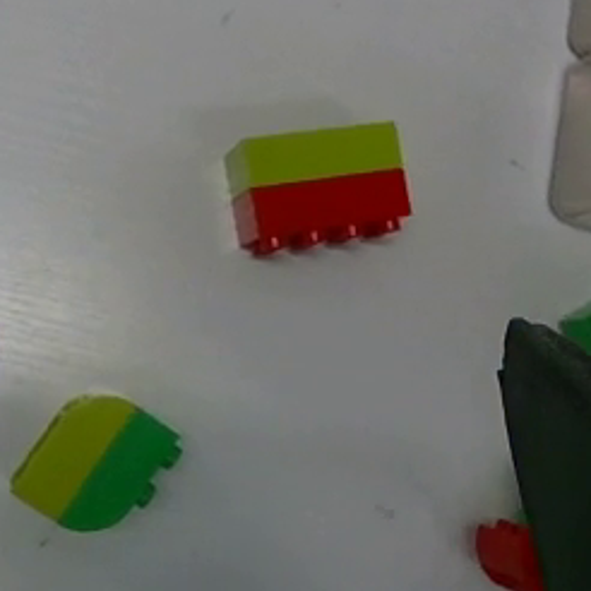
When the wrist drifts right in the image from above the yellow-green lego at (82, 474), is it going toward or away from the yellow-green brick at (282, 159)? Answer: toward
For an observer opposite the camera and looking at it, does the yellow-green lego at (82, 474) appear to the right of the yellow-green brick at (282, 159)? Answer: yes
If the screen darkens row by row starting at the top, which of the yellow-green brick at (282, 159) or the yellow-green lego at (82, 474) goes dark first? Answer: the yellow-green brick
